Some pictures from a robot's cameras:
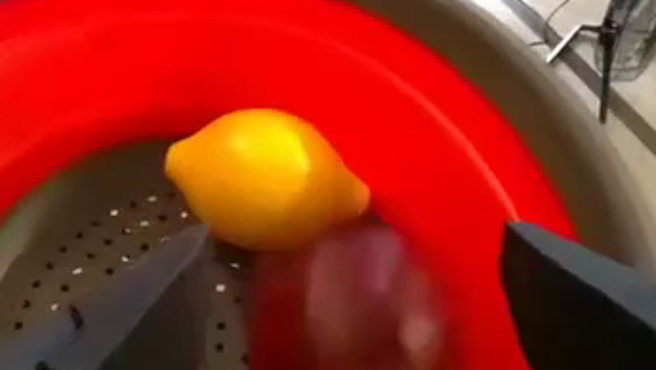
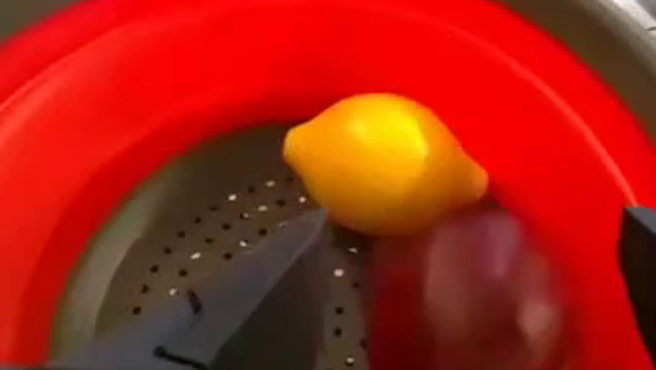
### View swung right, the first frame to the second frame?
No.

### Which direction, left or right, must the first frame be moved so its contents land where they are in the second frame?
Right.

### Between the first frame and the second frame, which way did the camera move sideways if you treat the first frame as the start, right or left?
Left.

